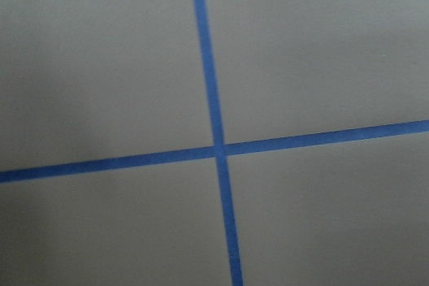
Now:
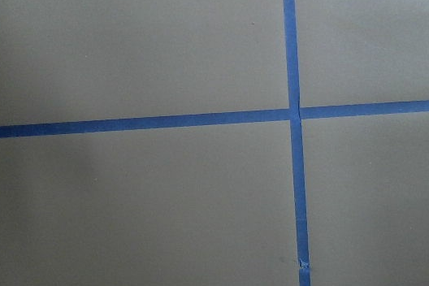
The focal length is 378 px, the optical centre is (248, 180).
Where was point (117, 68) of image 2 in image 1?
[40, 117]
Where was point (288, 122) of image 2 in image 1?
[213, 159]
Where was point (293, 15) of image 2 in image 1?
[212, 52]
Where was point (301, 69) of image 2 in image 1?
[223, 105]
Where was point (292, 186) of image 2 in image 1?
[222, 224]
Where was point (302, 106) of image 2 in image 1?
[226, 142]
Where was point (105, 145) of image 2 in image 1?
[34, 193]
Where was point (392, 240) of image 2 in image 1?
[328, 274]
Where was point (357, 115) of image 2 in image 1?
[283, 149]
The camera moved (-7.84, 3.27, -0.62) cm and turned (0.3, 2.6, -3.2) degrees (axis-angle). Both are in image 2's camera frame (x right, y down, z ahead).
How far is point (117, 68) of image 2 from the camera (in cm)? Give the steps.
In image 1: (40, 117)
Lens distortion: small
Without the rotation = (40, 117) rotated by (-0.3, -2.6, 3.2) degrees = (21, 105)
Parallax in x = 21 - 117 = -96 px
Pixels from centre = 21 - 248 = -227 px
Depth = (focal length · move right - pixels from centre · move ahead) / parallax = (378 · (-7.84) - (-227) · (-0.62)) / (-96) = (-2963.52 - 140.74) / (-96) = -3104.26 / (-96) = 32.3 cm
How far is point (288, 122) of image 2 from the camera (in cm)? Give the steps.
In image 1: (213, 159)
Lens distortion: small
Without the rotation = (213, 159) rotated by (-0.3, -2.6, 3.2) degrees = (197, 158)
Parallax in x = 197 - 288 = -91 px
Pixels from centre = 197 - 248 = -51 px
Depth = (focal length · move right - pixels from centre · move ahead) / parallax = (378 · (-7.84) - (-51) · (-0.62)) / (-91) = (-2963.52 - 31.62) / (-91) = -2995.14 / (-91) = 32.9 cm
